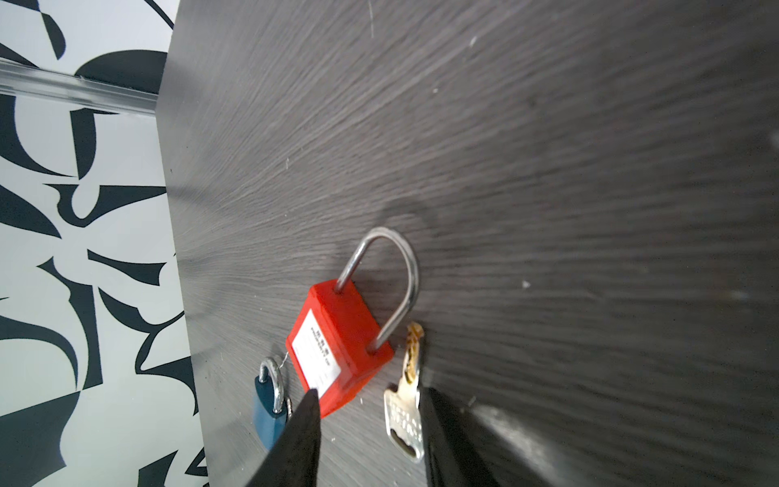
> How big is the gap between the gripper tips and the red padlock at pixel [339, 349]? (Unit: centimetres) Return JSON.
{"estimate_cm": 2.0}
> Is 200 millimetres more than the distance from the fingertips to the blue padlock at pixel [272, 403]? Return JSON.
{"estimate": true}
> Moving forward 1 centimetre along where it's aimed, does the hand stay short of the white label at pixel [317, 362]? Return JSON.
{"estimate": true}
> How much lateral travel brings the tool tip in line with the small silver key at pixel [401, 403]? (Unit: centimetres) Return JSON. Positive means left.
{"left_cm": -1.3}
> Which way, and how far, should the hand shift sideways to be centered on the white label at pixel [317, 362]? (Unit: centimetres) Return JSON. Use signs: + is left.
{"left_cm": 2.2}
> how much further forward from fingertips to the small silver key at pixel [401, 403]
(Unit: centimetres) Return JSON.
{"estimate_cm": 0.8}
